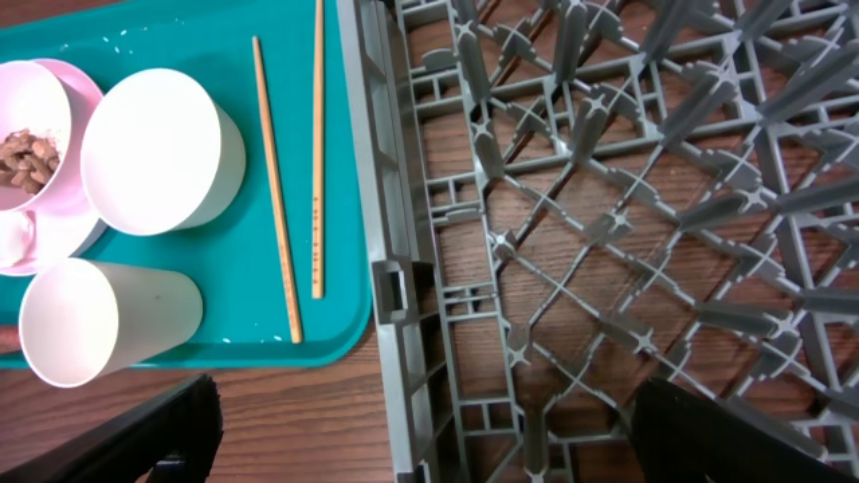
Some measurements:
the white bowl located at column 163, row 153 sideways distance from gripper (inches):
8 left
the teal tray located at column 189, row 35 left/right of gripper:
left
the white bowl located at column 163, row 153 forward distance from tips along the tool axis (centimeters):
27
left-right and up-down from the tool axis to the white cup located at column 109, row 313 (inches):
7 left, 3 down
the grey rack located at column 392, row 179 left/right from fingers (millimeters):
19 left
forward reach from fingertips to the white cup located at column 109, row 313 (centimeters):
14
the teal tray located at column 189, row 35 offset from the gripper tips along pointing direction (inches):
13
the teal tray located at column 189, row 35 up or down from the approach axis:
up
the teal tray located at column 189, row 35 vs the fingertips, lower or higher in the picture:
higher
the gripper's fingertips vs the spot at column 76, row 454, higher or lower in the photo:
higher
